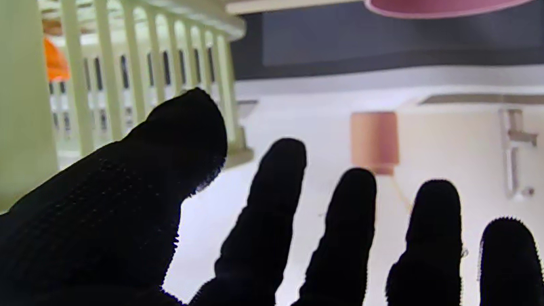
From where the picture was taken, pixel x=504, y=13 is about 41.2 cm away.
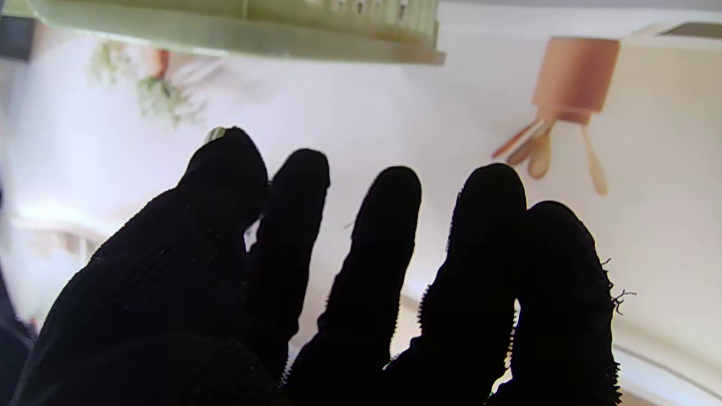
From where the picture was taken, pixel x=710, y=358 is about 45.1 cm away.
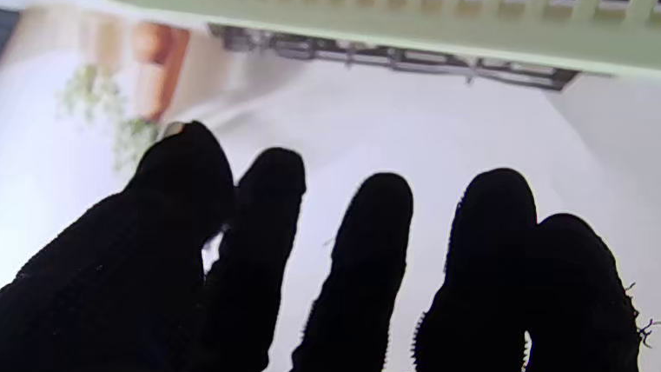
From where the picture was taken, pixel x=584, y=5 is about 21.9 cm away.
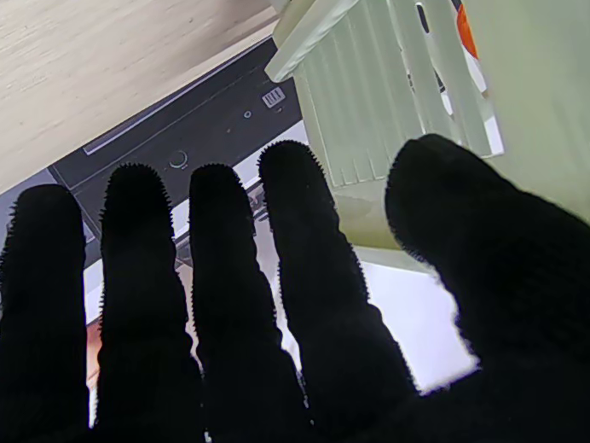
From where the picture was taken, pixel x=528, y=56 is about 17.3 cm away.
